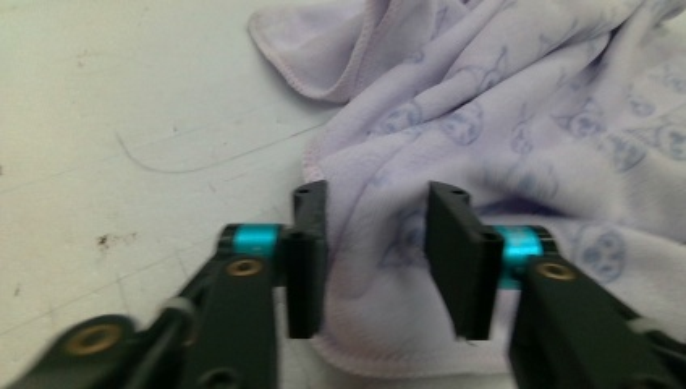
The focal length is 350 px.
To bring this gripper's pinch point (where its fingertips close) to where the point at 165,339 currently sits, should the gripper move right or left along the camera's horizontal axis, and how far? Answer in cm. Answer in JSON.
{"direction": "left", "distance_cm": 3.8}

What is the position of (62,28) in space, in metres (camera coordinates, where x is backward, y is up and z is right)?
(-0.196, 0.093, -0.158)

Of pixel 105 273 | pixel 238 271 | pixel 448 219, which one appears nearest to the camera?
pixel 238 271

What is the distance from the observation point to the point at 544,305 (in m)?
0.060

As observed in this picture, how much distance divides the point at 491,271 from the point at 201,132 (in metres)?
0.138

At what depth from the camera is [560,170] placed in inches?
5.02

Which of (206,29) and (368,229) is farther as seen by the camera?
(206,29)

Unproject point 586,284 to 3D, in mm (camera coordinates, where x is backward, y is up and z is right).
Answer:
(-65, -17, 45)

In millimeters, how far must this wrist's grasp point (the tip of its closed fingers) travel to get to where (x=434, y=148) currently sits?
35

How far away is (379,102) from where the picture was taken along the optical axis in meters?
0.154

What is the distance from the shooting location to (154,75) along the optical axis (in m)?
0.182

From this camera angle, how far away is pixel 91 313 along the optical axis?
111mm

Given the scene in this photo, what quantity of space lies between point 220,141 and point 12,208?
7.9 centimetres

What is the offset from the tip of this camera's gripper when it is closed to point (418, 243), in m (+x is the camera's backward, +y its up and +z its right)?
(-0.001, -0.009, 0.015)

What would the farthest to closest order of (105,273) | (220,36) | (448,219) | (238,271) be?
(220,36) > (105,273) > (448,219) > (238,271)

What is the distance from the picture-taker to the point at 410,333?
96mm

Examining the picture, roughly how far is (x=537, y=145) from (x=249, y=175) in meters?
0.119

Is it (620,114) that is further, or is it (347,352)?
(620,114)

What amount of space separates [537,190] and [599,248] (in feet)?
0.096

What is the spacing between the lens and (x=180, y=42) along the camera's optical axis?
0.200 meters

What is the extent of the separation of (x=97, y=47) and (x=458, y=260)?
0.709ft

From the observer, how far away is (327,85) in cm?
17.9

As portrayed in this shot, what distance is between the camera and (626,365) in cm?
4.8

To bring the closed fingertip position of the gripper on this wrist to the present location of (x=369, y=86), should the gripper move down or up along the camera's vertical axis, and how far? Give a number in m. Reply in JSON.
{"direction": "up", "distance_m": 0.058}

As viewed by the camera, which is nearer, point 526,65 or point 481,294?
point 481,294

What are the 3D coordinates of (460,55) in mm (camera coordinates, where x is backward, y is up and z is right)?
(-161, 64, 54)

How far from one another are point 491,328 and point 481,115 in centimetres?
8.4
